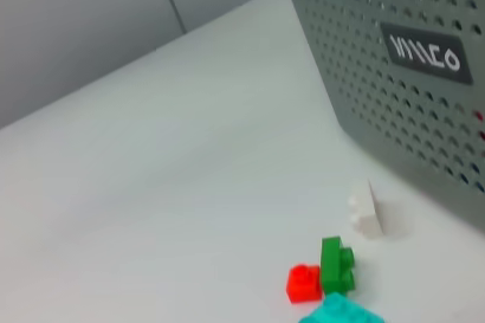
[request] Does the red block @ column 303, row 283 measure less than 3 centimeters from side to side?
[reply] yes
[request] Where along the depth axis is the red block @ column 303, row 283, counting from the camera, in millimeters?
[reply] 345 millimeters
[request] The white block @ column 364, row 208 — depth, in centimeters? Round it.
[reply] 37 centimeters
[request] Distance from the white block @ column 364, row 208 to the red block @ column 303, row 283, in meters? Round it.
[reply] 0.05 meters
